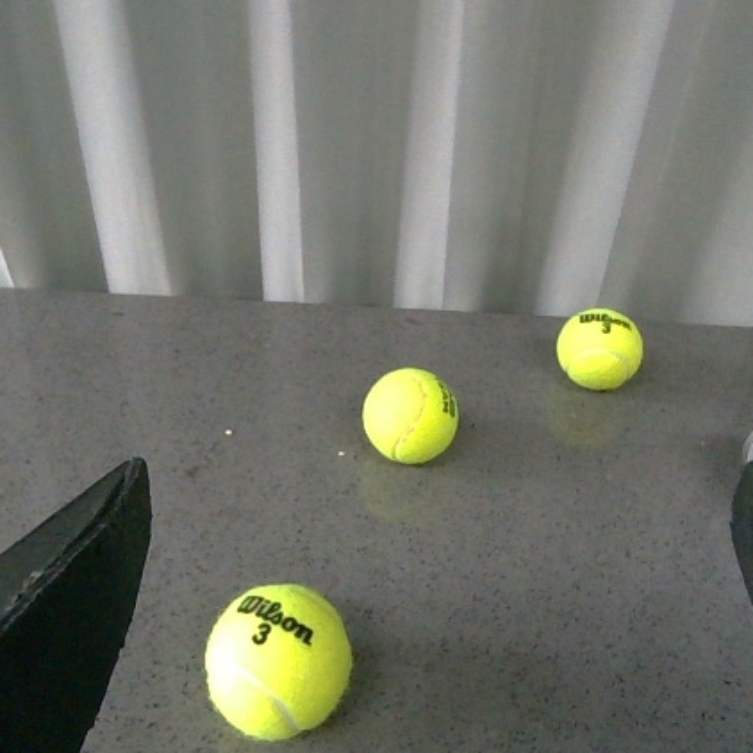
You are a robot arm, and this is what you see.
Compared with the fingertips, the tennis ball at pixel (277, 652) sits off to the side by 49 mm to the left.
In the pointing direction, the distance still to close between the jaws and the tennis ball at pixel (277, 652) is 124 mm.
To bring the jaws onto the tennis ball at pixel (277, 652) vertically in the wrist view, the gripper should travel 205 mm down.
